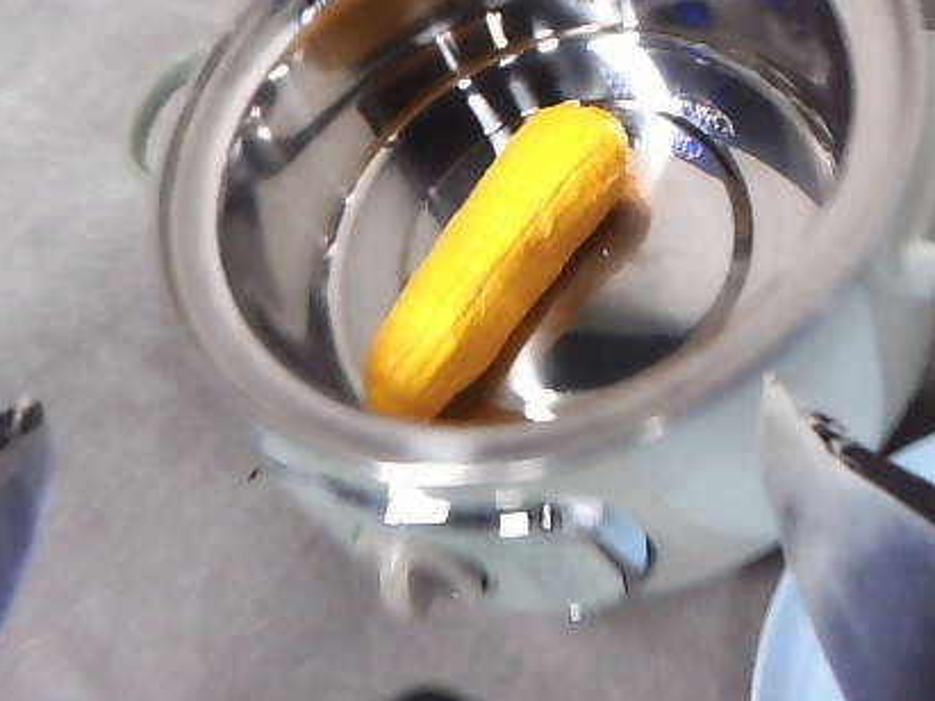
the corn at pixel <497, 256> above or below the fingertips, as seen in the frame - above
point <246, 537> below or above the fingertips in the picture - below
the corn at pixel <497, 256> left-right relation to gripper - right
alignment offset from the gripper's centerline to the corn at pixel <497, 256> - 3 cm to the right, 6 cm down
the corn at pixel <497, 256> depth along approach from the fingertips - 20 cm
